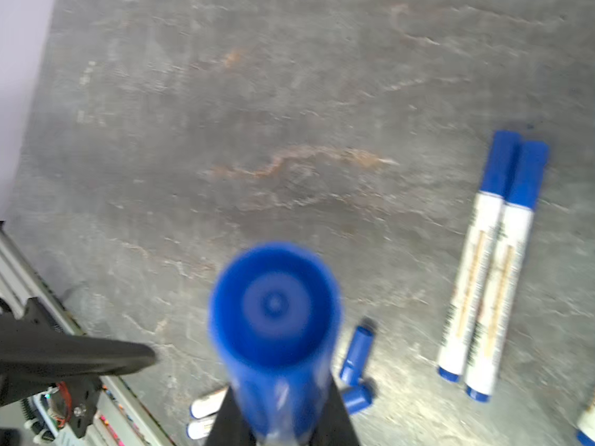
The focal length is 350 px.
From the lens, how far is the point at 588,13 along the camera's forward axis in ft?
0.619

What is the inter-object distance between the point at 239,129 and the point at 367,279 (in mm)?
164

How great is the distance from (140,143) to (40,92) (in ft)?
0.946

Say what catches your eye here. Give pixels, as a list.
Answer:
- capped pen (274, 313)

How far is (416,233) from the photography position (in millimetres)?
238

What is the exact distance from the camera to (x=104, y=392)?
1.386ft

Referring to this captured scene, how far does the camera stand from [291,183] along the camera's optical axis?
0.939 feet

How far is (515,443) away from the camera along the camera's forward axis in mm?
215

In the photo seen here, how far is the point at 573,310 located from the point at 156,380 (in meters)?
0.351

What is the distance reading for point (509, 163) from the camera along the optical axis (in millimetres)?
201

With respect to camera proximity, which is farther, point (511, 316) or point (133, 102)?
point (133, 102)

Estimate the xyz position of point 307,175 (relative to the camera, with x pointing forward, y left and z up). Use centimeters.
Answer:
(27.8, -0.8, 3.7)

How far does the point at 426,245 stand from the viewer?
235 millimetres

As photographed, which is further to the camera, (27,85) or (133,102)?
(27,85)

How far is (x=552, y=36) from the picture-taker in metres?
0.197

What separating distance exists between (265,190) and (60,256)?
352mm

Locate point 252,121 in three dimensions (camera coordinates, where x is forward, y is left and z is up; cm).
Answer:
(30.6, 4.0, 8.6)

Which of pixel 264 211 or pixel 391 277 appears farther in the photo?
pixel 264 211
